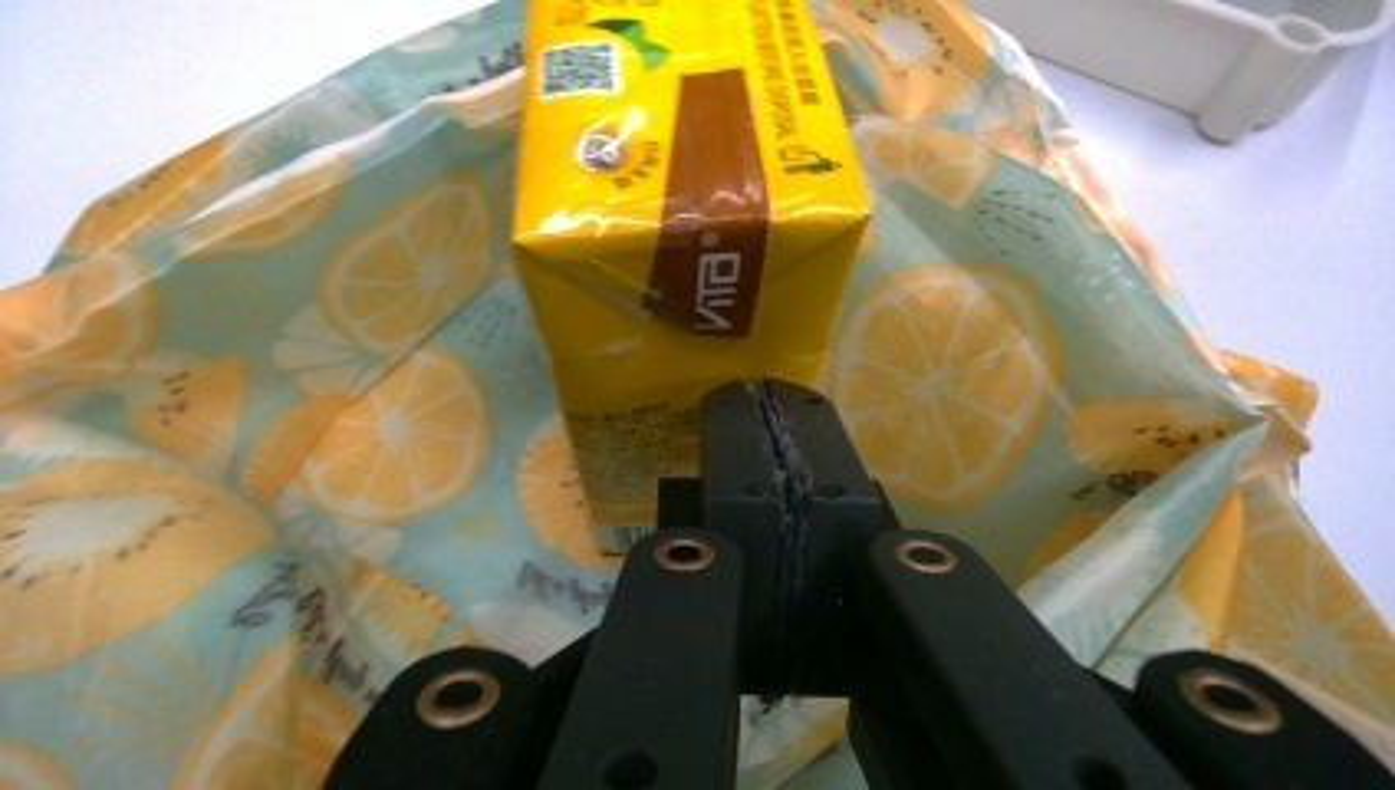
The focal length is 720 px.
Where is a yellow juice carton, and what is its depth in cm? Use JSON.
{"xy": [689, 215], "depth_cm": 9.4}
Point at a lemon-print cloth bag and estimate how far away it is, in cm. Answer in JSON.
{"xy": [215, 610], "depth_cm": 10.6}
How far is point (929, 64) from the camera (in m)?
0.196
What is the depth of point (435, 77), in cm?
15.6
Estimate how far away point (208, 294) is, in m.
0.135
